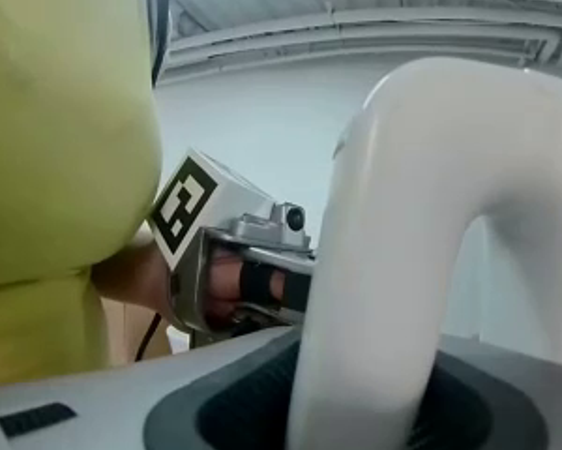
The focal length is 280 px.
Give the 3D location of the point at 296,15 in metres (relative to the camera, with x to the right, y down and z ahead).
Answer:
(0.065, -1.900, 2.205)

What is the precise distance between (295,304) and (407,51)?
2464 mm

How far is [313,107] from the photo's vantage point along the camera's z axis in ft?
7.289

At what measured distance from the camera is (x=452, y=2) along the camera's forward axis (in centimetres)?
153.2

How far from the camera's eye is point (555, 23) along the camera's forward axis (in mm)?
1143

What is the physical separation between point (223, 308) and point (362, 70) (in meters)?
2.412

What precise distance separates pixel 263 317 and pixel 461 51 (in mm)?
2467

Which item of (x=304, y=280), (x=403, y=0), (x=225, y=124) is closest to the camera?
(x=304, y=280)

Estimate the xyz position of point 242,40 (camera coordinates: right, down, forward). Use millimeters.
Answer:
(-428, -1706, 2378)

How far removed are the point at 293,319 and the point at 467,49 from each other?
2490mm

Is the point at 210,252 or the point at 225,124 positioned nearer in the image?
the point at 210,252

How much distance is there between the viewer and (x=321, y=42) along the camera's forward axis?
2146 millimetres

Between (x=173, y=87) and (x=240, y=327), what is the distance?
3.350 m

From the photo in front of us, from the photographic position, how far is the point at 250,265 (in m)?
0.180

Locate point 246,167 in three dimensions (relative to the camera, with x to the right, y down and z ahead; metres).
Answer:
(-0.306, -0.486, 2.436)

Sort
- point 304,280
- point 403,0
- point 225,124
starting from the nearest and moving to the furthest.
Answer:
point 304,280 < point 403,0 < point 225,124

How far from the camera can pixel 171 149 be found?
2.839 meters

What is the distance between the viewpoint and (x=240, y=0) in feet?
7.010

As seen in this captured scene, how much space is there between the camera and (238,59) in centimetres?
254.3

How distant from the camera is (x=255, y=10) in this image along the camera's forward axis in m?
2.232

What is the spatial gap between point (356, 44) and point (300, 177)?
48.55 inches

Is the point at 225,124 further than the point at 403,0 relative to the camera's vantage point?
Yes
